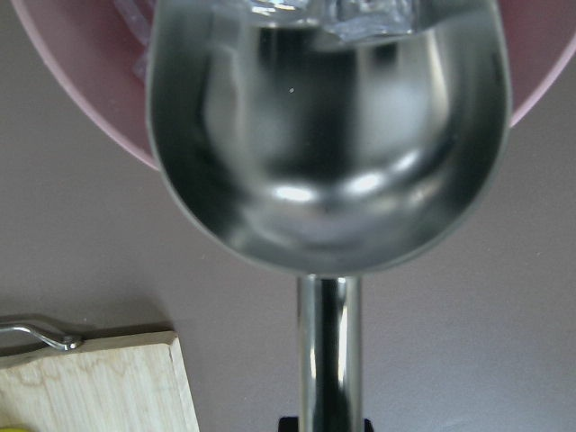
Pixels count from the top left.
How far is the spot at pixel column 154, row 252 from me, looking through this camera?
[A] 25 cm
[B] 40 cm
[A] 25 cm

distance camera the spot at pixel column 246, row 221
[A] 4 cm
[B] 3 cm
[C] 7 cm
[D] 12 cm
[D] 12 cm

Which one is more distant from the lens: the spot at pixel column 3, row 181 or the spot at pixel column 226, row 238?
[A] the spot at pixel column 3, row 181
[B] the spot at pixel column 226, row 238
[A] the spot at pixel column 3, row 181

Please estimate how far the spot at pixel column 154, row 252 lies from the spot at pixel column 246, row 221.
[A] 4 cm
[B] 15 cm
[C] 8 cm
[B] 15 cm

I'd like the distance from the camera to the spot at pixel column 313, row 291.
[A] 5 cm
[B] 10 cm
[B] 10 cm

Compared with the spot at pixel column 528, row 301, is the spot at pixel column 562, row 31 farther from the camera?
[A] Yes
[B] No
[B] No

